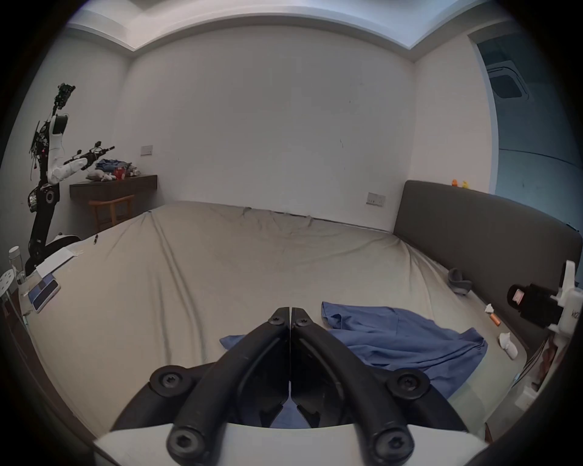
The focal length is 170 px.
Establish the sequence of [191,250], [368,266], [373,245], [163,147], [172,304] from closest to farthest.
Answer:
[172,304] → [191,250] → [368,266] → [373,245] → [163,147]

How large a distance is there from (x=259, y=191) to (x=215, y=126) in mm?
692

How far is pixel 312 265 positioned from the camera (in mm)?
673

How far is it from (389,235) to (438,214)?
48.0cm

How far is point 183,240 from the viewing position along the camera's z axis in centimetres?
67.0

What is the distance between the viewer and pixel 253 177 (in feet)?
4.29

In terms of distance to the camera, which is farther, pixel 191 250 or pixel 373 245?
pixel 373 245

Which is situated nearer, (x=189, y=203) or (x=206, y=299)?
(x=206, y=299)

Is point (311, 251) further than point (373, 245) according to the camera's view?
No

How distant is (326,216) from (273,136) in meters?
0.78

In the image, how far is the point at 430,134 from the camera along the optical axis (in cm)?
94.8

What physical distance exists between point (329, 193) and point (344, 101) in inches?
31.61

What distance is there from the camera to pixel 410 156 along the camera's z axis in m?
1.22

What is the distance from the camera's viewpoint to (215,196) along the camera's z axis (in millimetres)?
1353

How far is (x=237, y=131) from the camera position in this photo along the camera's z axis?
118.3 centimetres

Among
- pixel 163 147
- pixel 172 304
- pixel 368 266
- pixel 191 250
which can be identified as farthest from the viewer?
pixel 163 147

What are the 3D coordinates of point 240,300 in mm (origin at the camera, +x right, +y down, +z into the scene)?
(-134, 175, 424)

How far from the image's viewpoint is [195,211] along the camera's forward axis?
3.584 feet

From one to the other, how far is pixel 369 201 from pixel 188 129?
66.84 inches

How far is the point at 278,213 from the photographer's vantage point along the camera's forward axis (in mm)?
1380

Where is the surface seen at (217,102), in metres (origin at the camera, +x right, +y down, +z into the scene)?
(-0.617, -1.102, 1.083)

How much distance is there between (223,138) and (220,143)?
1.85 inches

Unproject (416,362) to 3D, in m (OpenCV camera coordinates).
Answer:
(0.279, 0.290, 0.248)
